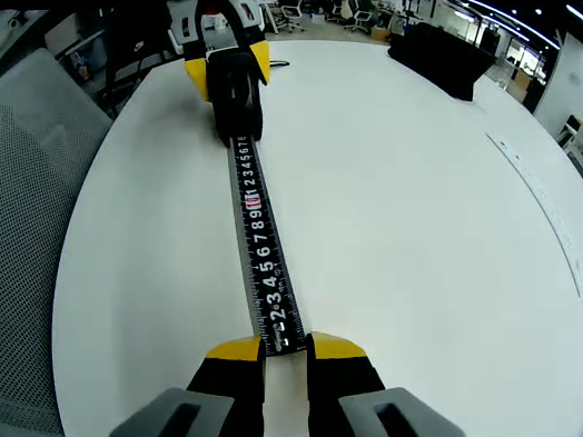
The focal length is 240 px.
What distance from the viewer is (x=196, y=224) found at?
16.9cm

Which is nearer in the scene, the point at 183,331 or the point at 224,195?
the point at 183,331

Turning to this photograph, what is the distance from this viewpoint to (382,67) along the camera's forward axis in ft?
1.237

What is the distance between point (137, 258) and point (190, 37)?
0.213 meters

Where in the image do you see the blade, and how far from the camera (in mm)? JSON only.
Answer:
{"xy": [260, 254], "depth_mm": 146}

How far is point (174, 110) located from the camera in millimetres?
273

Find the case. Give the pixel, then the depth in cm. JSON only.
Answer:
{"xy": [238, 90], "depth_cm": 18.1}

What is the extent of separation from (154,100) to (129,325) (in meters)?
0.343

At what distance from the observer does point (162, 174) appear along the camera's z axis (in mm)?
201

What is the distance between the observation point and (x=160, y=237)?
162mm

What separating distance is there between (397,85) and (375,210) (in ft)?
0.956

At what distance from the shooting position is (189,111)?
26.7 cm

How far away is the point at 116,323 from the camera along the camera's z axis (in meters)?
0.121

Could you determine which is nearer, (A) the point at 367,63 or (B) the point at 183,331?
(B) the point at 183,331

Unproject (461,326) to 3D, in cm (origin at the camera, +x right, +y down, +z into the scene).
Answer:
(12.2, 7.5, 12.3)

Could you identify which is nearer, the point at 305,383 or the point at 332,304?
the point at 305,383

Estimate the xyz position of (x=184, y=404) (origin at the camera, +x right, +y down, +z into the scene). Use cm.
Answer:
(-2.9, 5.2, 4.6)

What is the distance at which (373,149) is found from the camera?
0.717 feet

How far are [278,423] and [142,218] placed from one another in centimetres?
18.3
